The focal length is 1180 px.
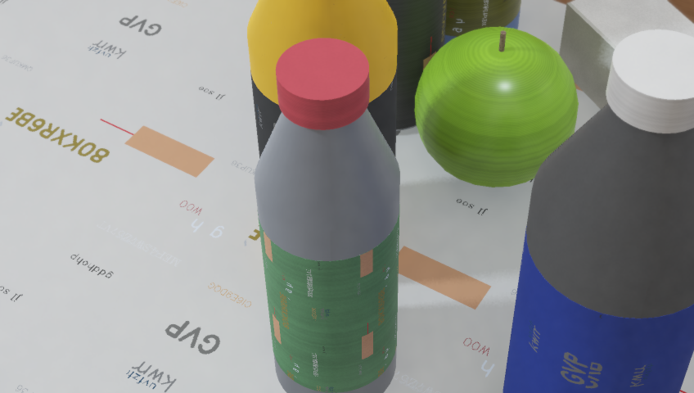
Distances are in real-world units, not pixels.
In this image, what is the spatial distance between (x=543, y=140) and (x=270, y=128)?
0.131 meters

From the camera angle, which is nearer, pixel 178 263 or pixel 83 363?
pixel 83 363

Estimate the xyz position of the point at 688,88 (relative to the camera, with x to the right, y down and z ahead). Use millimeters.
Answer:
(95, -30, 327)

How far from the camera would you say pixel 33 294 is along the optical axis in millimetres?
525

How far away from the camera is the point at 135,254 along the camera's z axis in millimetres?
539

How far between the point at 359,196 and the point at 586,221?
7.8 cm

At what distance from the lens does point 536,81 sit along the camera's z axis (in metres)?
0.518

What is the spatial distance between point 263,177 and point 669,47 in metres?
0.142

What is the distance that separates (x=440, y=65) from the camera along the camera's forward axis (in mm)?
532

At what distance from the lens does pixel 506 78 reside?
51.5 centimetres

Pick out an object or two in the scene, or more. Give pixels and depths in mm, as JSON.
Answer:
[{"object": "bottle", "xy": [329, 226], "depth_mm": 396}]

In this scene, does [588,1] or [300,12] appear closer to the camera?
[300,12]

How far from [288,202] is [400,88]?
18.2cm

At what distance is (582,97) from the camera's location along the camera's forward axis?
0.604 metres

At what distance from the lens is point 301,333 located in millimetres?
444

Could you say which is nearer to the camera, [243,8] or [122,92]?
[122,92]

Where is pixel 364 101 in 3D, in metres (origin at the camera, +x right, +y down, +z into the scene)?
(0.006, -0.030, 0.379)

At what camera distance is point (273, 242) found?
0.414 m
